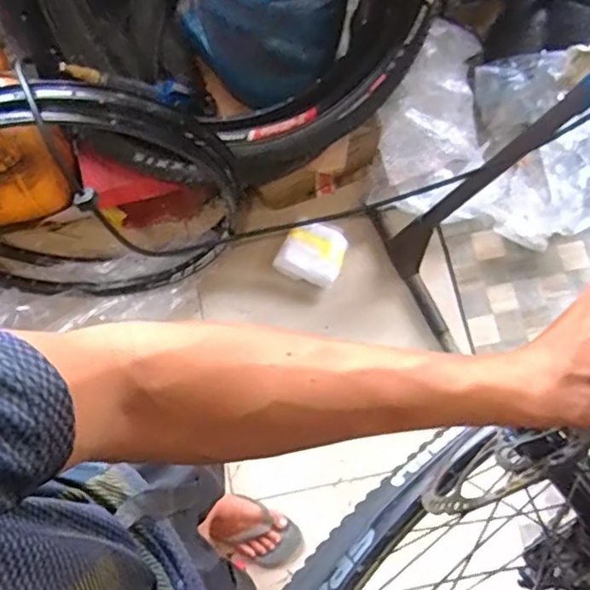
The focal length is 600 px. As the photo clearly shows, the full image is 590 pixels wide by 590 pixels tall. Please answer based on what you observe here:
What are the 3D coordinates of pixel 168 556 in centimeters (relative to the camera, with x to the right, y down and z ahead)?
(-10.7, 22.1, 50.9)

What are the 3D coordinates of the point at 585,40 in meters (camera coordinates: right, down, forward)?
(0.648, -0.568, 1.342)

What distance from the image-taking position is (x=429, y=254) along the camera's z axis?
1.397 metres

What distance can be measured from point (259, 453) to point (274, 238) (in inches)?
42.71

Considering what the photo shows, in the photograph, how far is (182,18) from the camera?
119.1 centimetres

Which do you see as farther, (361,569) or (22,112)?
(22,112)

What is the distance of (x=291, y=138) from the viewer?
3.675 feet

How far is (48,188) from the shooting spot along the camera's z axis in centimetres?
119.1

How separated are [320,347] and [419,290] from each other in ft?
3.693

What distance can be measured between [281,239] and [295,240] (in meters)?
0.044

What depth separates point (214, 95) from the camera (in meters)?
1.235

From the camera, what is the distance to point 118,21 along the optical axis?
1228mm

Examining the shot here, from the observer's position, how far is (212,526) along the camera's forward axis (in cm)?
124.5

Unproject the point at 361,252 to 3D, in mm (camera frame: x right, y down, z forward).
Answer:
(157, -100, 1428)

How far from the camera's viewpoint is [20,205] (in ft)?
3.966

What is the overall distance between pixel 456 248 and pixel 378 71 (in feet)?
1.822

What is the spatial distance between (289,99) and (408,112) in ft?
1.247

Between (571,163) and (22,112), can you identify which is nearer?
(22,112)

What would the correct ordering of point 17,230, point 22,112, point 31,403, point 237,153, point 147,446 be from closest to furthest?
point 31,403
point 147,446
point 22,112
point 237,153
point 17,230

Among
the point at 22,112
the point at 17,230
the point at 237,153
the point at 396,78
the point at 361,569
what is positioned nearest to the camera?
the point at 361,569

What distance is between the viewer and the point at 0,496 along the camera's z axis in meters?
0.230

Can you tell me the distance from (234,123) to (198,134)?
0.073 metres
